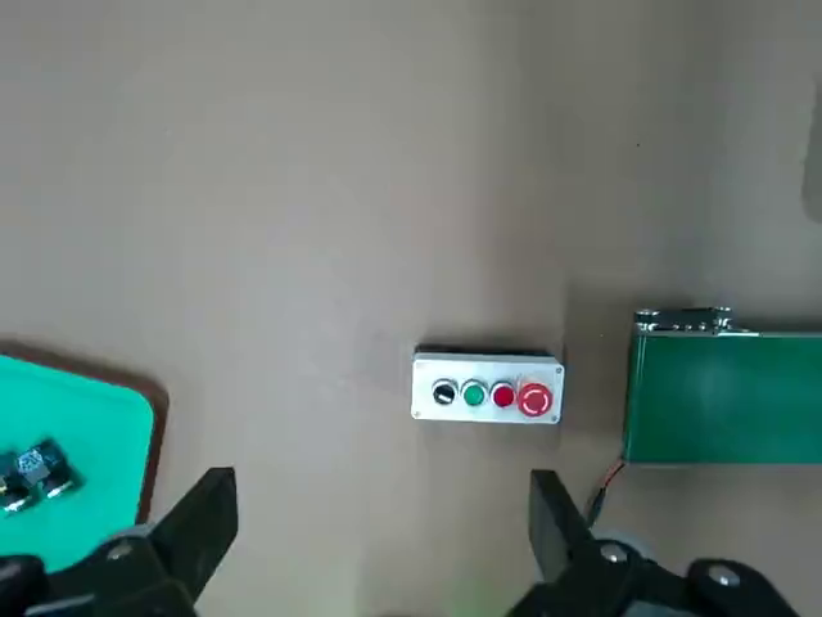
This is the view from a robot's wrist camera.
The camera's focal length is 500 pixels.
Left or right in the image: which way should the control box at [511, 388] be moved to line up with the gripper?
left
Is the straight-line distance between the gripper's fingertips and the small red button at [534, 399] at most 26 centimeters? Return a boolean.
false
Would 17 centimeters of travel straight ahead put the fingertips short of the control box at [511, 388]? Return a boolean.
true
